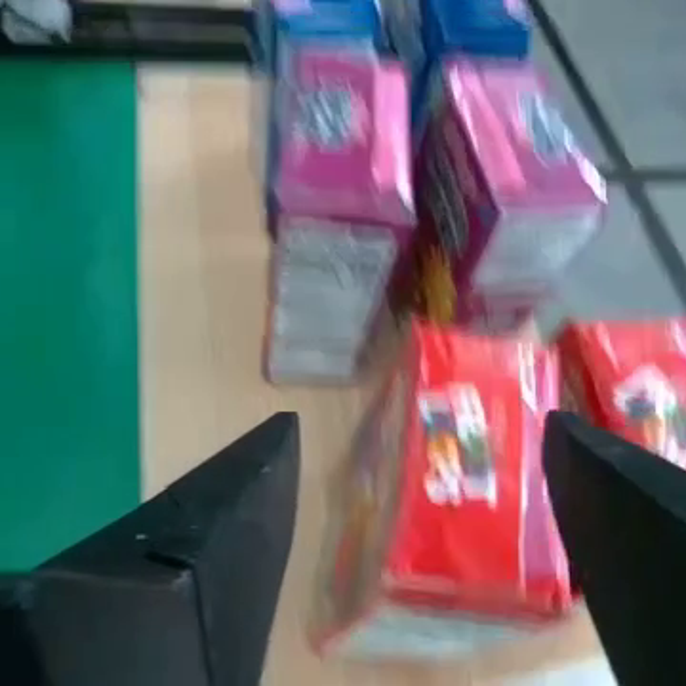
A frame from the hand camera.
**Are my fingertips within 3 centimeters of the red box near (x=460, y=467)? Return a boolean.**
false

